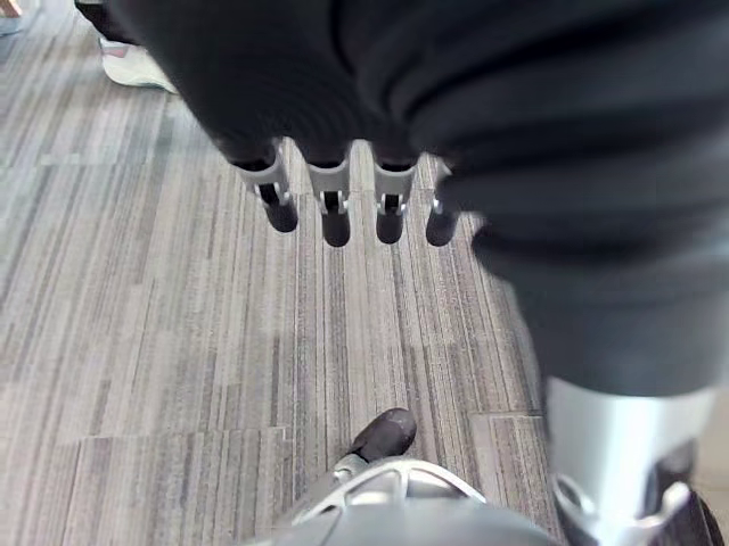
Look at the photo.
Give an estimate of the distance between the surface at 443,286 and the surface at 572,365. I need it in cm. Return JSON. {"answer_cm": 54.8}
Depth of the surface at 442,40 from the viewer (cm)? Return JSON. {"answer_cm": 4.4}
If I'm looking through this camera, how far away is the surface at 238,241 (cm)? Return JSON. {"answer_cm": 64.1}
